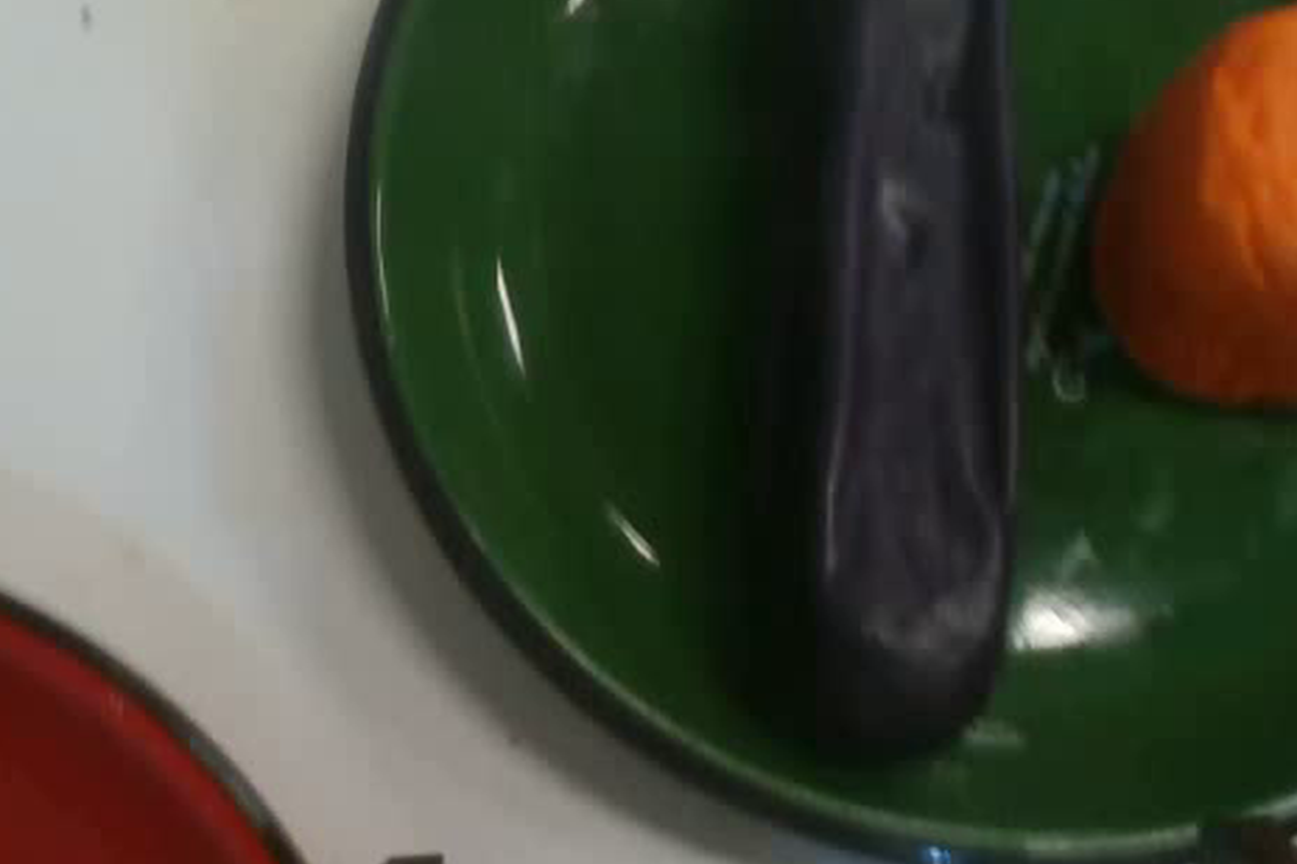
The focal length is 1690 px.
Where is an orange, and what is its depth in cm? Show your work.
Position in the image: (1259, 199)
Edges: (1243, 20), (1243, 404)
Apparent size = 404 - 20 = 384 px
Physical size ~ 6.3 cm
Distance = focal length * physical size / apparent size = 1690 * 6.3 / 384 = 27.7 cm
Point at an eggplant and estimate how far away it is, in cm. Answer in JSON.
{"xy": [895, 353], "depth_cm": 26.7}
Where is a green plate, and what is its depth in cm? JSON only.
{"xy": [532, 353], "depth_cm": 30.1}
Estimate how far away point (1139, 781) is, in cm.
27.1
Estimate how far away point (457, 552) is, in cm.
27.5
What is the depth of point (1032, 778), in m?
0.273
